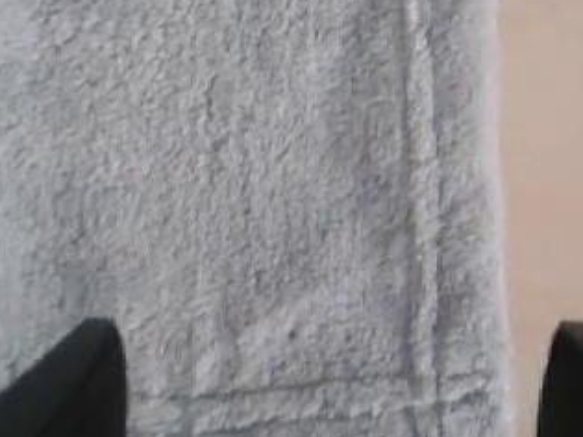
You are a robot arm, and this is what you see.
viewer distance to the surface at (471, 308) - 0.204 m
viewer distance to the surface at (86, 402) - 0.102 m
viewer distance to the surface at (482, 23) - 0.202 m
